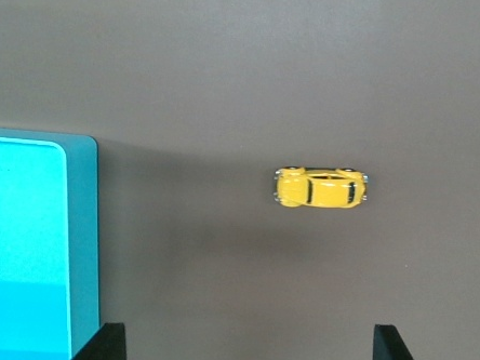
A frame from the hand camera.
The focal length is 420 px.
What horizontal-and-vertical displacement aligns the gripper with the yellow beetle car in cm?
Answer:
Right by 5.8cm; up by 2.2cm.
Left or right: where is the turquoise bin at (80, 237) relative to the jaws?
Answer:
Left.
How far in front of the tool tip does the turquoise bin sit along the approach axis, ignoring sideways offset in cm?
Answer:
29.2cm.
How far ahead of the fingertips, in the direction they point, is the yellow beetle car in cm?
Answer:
29.4cm.
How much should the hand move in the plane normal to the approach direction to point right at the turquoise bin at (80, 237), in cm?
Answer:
Left by 20.7cm; down by 3.2cm.
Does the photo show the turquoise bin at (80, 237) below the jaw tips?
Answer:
No.
